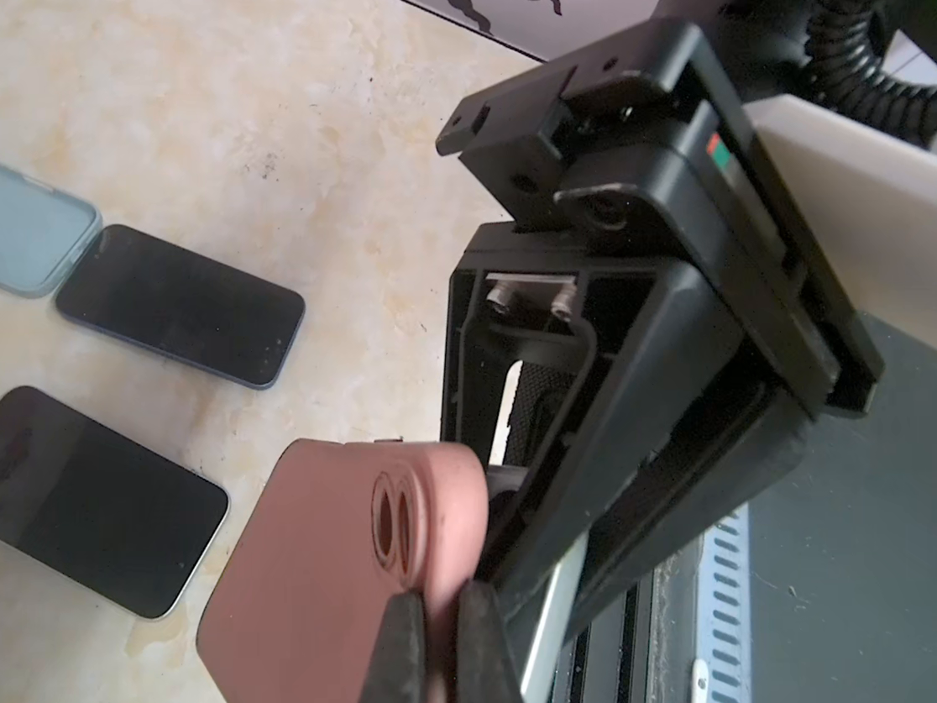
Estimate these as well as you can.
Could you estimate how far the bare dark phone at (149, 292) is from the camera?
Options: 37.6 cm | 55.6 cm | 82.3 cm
37.6 cm
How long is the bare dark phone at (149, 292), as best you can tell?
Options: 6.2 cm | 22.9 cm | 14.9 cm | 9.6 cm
14.9 cm
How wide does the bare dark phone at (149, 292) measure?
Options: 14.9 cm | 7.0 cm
7.0 cm
